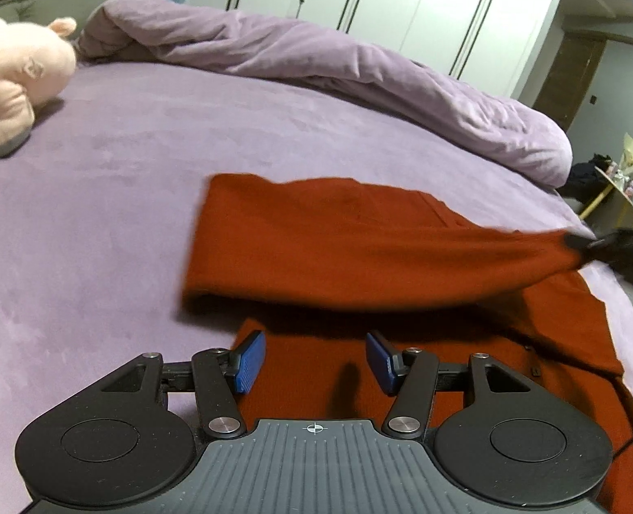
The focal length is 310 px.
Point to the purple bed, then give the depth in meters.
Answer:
(129, 165), 0.267 meters

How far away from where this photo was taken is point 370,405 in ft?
0.48

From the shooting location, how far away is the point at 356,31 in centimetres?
153.8

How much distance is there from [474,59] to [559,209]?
148.1 centimetres

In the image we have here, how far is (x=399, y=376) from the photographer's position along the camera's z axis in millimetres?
97

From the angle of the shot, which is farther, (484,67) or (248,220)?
(484,67)

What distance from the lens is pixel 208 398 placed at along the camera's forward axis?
71mm

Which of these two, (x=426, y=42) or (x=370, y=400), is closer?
(x=370, y=400)

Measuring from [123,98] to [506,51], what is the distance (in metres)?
2.13

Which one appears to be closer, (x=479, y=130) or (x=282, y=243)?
(x=282, y=243)

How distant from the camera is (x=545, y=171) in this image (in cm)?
68.0

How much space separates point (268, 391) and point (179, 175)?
0.23m

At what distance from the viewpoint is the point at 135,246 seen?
0.644 ft

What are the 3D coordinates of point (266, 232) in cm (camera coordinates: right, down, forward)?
(-3.3, -1.6, 20.1)

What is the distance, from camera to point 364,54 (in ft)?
2.04

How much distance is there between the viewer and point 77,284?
158mm

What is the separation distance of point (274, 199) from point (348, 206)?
0.09 meters

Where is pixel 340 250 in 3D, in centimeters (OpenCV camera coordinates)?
(1.6, -0.4, 20.5)

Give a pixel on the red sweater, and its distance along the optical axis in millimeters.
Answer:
(353, 247), 209 millimeters
